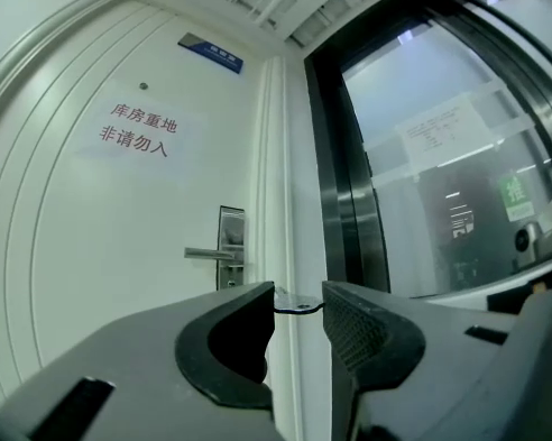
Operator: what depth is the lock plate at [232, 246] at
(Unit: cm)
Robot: 44.2
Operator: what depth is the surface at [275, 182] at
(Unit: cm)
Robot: 51.8
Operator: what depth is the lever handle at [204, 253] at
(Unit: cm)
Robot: 34.4
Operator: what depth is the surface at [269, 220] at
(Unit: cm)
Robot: 48.4
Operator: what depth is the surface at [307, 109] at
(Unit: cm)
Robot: 76.8
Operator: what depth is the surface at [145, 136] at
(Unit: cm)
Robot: 34.5
